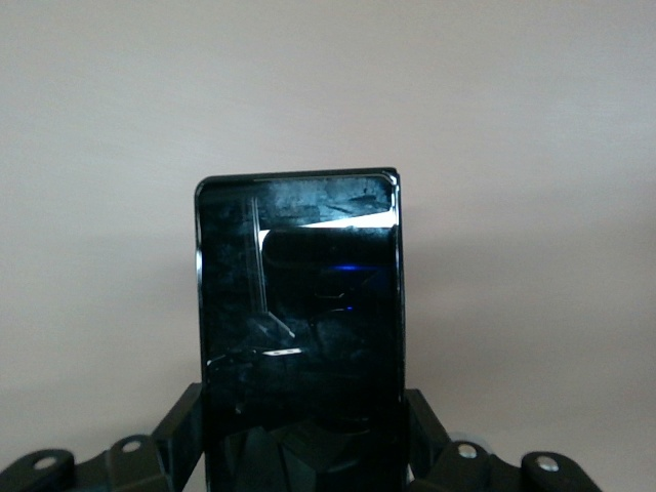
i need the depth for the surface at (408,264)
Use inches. around 9.8 inches
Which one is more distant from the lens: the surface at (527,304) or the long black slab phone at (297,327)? the surface at (527,304)
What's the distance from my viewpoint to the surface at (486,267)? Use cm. around 25.6 centimeters
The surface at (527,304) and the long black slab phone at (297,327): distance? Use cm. around 19.1 centimeters
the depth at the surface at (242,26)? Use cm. around 22.3 centimeters
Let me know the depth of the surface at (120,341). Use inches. around 9.1 inches
